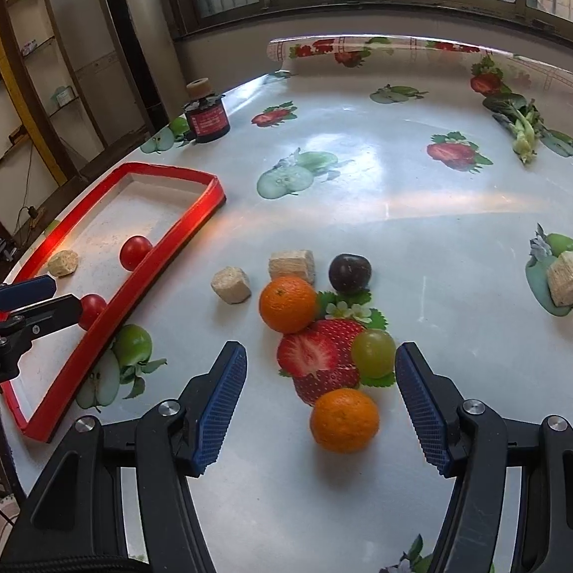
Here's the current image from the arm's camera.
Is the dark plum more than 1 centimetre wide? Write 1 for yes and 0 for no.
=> 1
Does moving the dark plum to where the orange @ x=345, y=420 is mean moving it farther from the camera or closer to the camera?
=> closer
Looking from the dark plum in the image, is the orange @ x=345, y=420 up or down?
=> down
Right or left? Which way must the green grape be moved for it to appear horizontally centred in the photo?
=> left
